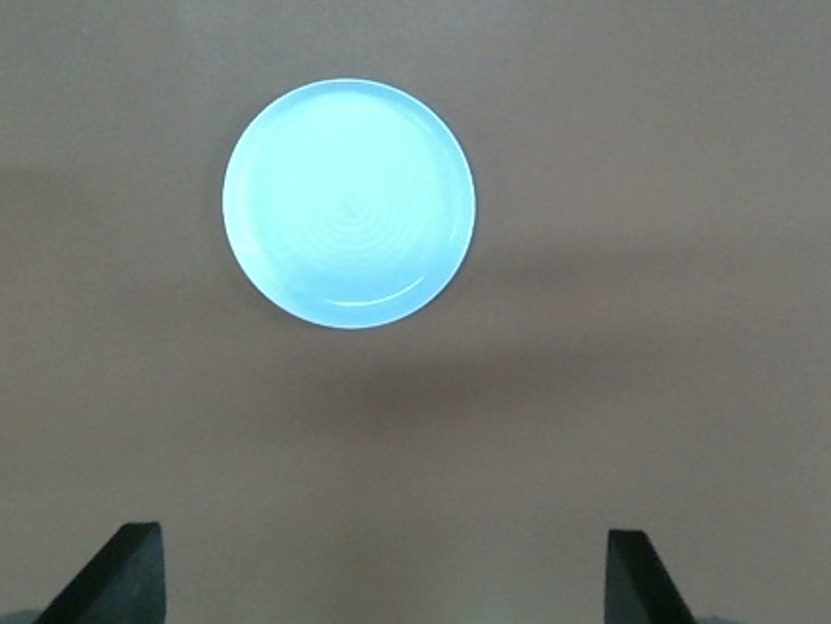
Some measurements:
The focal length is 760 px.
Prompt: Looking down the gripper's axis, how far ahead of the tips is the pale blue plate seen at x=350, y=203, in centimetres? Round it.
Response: Around 42 centimeters.

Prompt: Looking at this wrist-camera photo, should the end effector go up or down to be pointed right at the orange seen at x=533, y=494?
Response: I can't tell, because I don't see any orange.

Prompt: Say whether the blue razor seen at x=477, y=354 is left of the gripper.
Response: This photo doesn't show any blue razor.

